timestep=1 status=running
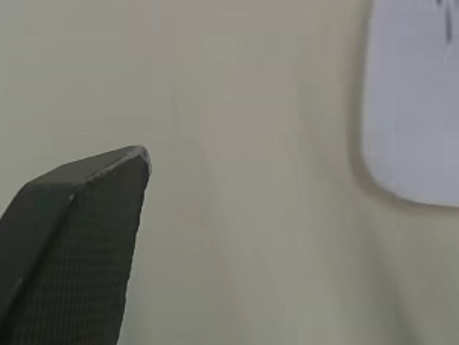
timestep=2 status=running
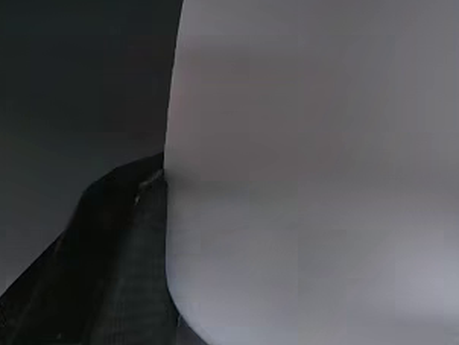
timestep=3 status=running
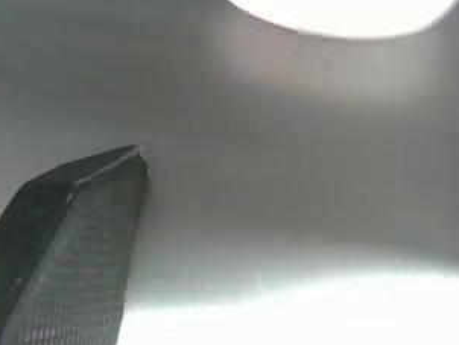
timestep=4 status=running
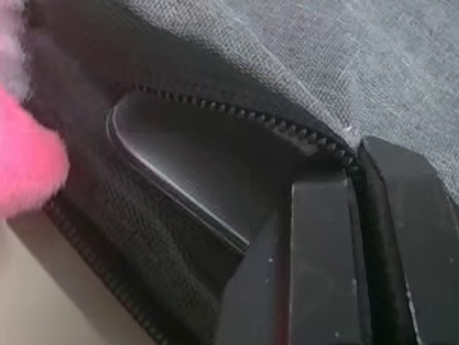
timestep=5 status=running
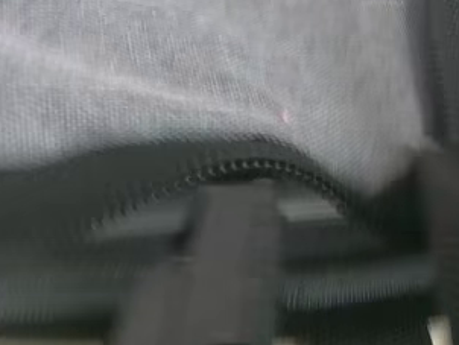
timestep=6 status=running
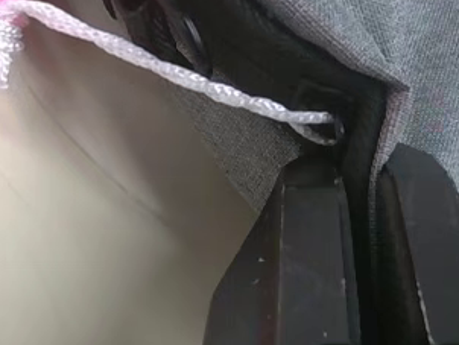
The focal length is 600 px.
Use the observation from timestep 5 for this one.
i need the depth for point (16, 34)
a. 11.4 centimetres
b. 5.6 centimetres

a. 11.4 centimetres

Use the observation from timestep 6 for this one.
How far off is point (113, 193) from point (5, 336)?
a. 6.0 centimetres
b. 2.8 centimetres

b. 2.8 centimetres

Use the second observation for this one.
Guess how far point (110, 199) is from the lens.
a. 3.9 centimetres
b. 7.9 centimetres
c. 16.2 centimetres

b. 7.9 centimetres

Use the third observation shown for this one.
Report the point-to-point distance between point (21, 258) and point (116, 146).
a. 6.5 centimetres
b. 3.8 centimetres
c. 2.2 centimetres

b. 3.8 centimetres

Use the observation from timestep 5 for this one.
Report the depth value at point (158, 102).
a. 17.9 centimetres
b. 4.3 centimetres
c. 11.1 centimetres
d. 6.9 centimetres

c. 11.1 centimetres

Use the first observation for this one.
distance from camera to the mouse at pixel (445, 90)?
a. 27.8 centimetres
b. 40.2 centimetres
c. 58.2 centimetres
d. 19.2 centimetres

d. 19.2 centimetres

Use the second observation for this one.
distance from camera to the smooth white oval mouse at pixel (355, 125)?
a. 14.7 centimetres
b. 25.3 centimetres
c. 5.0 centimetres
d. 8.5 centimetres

d. 8.5 centimetres

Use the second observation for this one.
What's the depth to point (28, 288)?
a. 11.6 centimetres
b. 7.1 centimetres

b. 7.1 centimetres

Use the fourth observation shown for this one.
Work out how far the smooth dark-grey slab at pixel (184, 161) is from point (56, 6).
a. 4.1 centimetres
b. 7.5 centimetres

a. 4.1 centimetres

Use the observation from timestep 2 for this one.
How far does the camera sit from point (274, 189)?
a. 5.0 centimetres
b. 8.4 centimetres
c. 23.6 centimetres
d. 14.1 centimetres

b. 8.4 centimetres

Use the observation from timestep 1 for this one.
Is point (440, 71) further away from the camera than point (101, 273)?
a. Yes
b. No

a. Yes

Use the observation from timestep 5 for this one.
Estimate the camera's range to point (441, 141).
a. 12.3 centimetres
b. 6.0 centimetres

a. 12.3 centimetres

